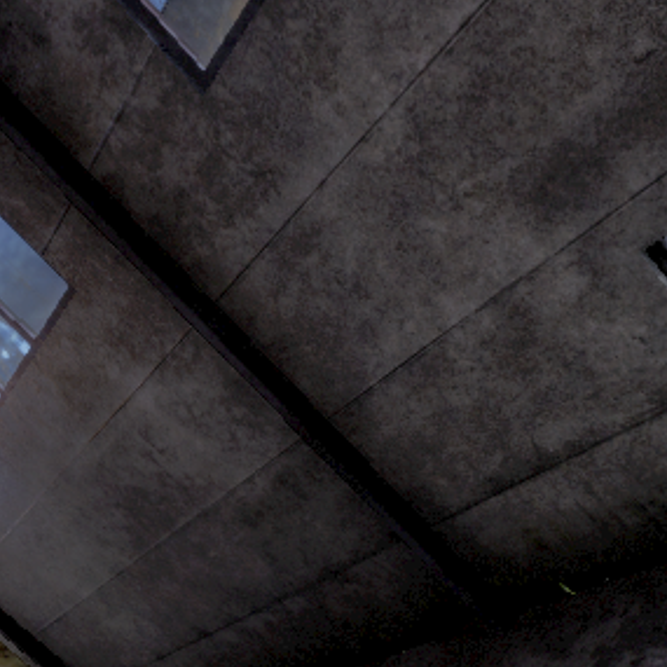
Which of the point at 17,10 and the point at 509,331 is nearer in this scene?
the point at 509,331

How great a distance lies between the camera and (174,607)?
29.8 ft

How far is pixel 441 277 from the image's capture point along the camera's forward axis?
17.2 ft

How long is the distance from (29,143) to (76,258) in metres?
1.07

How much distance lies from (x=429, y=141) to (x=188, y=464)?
419 cm

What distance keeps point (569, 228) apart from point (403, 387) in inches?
71.0

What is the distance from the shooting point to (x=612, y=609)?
18.1 ft

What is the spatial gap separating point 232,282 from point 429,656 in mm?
4095

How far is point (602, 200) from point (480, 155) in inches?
30.6

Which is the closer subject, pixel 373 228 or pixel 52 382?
pixel 373 228

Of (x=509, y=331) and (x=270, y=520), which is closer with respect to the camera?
(x=509, y=331)

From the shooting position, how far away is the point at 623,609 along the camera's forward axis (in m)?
5.42

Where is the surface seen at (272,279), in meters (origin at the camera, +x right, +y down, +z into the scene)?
(-0.46, -0.37, 5.92)

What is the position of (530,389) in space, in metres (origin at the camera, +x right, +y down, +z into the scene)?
(1.42, 0.43, 5.34)

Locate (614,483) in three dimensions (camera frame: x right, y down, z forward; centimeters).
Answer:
(209, 113, 538)

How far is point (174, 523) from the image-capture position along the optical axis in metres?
8.15

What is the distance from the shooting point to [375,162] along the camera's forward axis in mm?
5092

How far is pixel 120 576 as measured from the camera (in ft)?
30.5

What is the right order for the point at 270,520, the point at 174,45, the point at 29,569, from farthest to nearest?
1. the point at 29,569
2. the point at 270,520
3. the point at 174,45

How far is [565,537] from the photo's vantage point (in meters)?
5.82

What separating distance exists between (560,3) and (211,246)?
2999 mm

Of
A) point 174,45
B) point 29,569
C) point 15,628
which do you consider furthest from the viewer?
point 15,628

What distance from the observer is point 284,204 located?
5.56 metres
